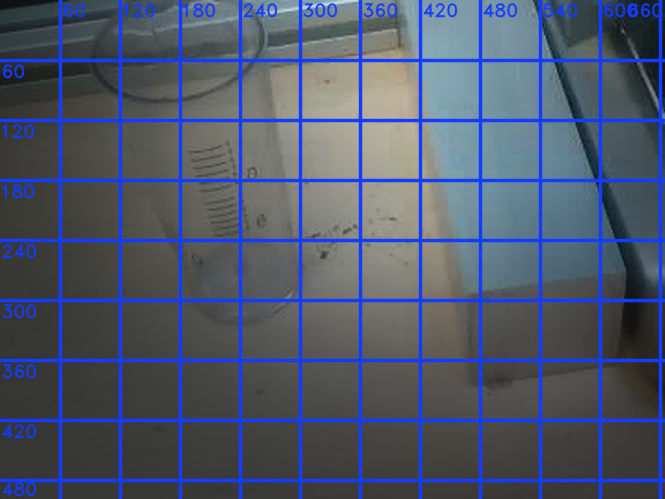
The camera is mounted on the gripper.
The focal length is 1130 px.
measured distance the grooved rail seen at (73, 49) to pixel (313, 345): 7.1 inches
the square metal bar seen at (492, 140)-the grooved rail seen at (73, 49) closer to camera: the square metal bar
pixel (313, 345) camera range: 15.7 inches
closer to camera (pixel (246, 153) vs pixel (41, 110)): pixel (246, 153)
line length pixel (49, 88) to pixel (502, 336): 9.6 inches
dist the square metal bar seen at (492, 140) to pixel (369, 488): 4.9 inches
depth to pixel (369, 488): 14.2 inches
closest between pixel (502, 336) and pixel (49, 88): pixel (502, 336)
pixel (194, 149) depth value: 13.2 inches
